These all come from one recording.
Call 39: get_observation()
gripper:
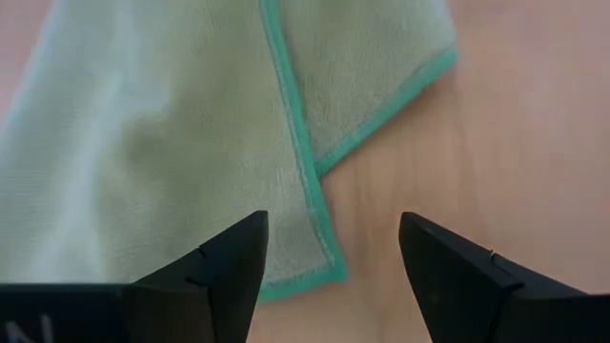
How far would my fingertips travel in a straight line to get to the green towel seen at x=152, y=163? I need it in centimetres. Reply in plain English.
9.2 cm.
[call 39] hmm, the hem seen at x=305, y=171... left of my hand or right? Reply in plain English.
I'm going with left.
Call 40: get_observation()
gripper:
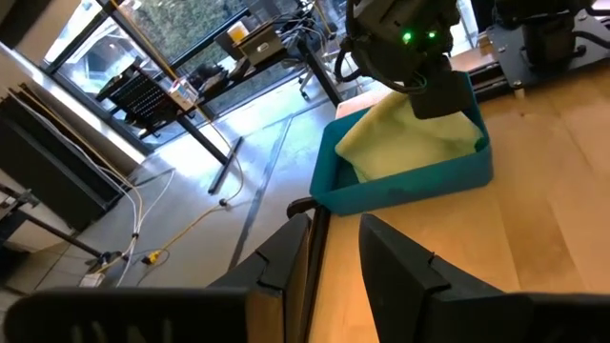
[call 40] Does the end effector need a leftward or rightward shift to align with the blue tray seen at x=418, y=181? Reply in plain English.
Pretty sure it's right.
